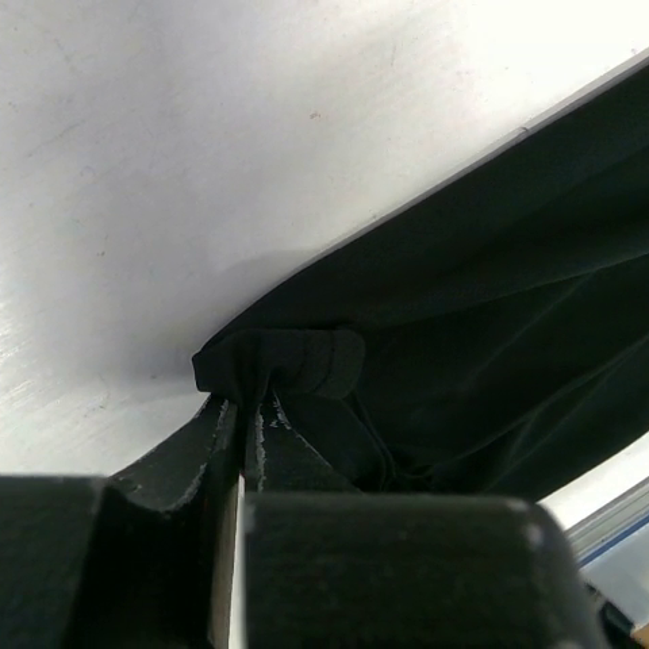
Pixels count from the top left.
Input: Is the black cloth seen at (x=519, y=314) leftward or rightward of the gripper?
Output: right
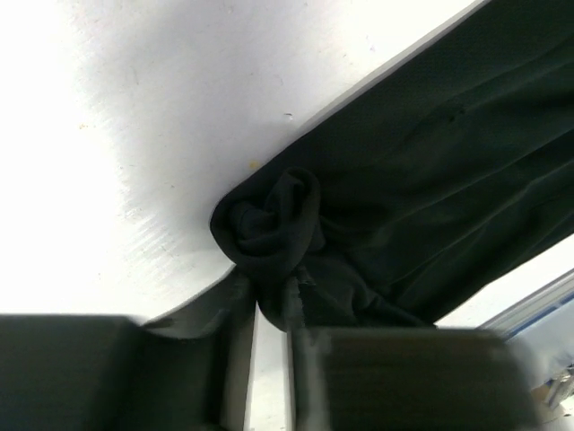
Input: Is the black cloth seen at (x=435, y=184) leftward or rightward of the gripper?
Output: right
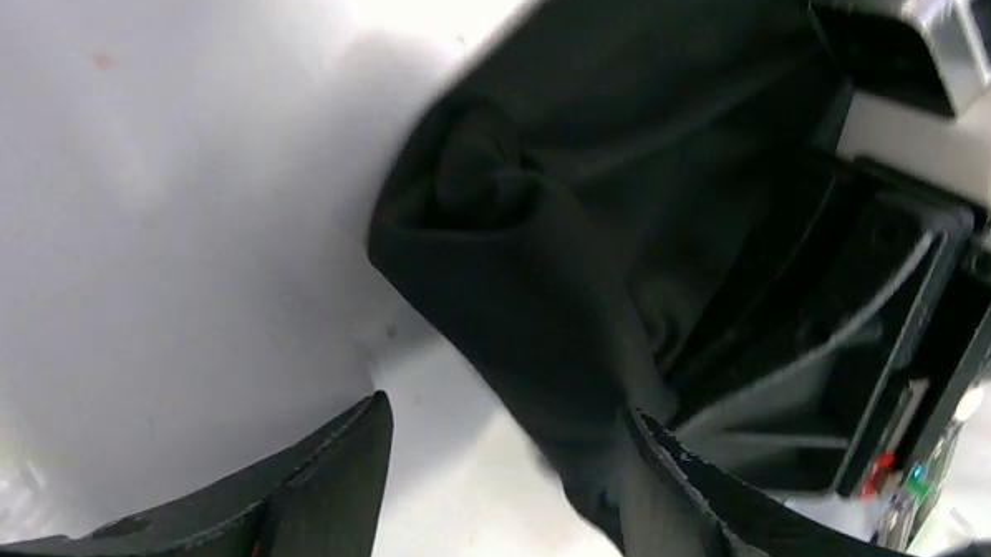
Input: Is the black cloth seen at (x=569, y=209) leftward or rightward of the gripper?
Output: right
